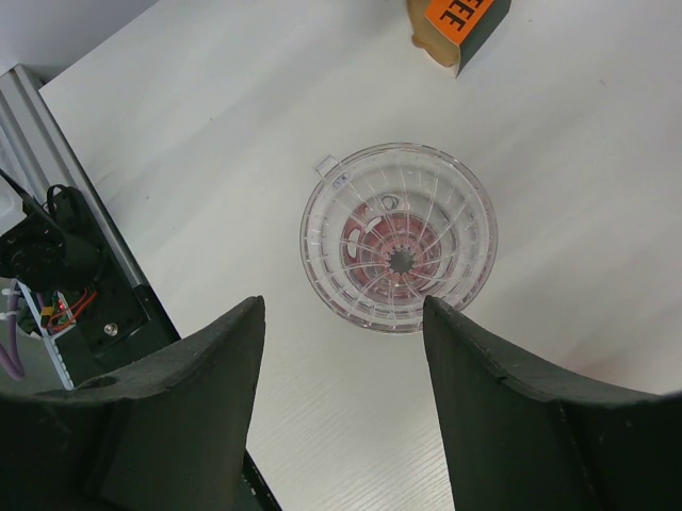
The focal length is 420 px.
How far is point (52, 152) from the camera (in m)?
0.520
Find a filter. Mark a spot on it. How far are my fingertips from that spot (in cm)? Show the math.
Where the fingertips would meet: at (342, 305), depth ≈ 14.9 cm
Filter: at (399, 226), depth ≈ 28.0 cm
Ahead = object depth - fingertip depth = 28.0 - 14.9 = 13.1 cm
Right of the fingertips ≈ 3.7 cm
Down from the fingertips ≈ -3.8 cm
Straight-line distance = √(ahead² + right² + down²) = √(13.1² + 3.7² + (-3.8)²) = 14.1 cm
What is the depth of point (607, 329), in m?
0.387
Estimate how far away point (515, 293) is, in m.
0.406
